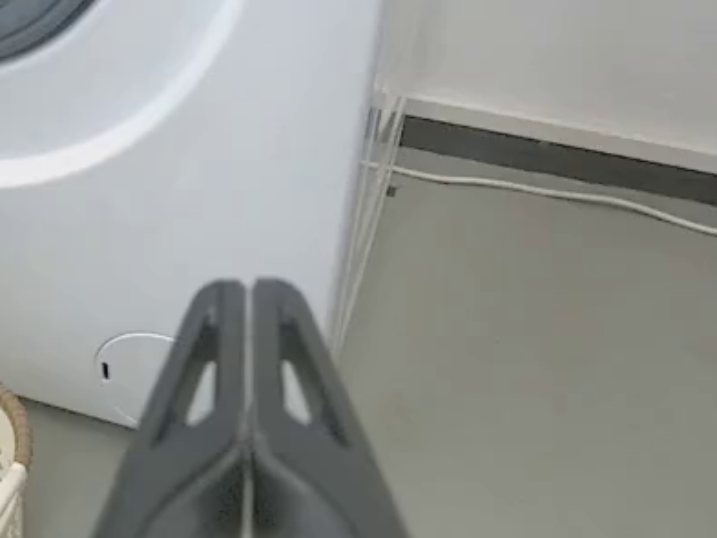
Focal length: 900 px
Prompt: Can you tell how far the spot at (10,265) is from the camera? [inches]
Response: 23.8

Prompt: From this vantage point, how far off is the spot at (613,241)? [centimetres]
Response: 104.1

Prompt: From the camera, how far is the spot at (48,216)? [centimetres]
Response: 56.8

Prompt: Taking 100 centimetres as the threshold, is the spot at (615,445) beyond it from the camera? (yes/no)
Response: no

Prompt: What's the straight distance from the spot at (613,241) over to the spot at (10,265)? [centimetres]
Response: 68.1

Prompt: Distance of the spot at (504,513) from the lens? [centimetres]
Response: 73.7

